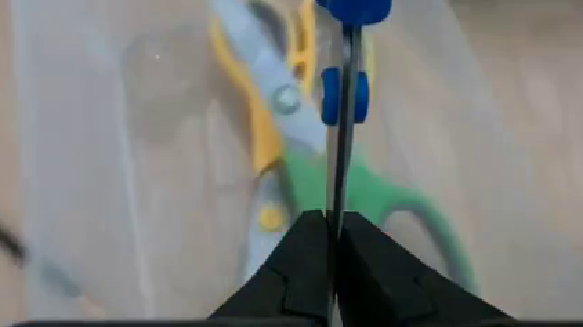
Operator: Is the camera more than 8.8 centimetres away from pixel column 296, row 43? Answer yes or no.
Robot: Yes
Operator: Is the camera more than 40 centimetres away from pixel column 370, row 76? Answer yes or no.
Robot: No
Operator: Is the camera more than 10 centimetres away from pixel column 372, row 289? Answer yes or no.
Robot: No
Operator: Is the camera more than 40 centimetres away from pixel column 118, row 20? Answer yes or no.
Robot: No
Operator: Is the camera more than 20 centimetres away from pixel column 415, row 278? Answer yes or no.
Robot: No
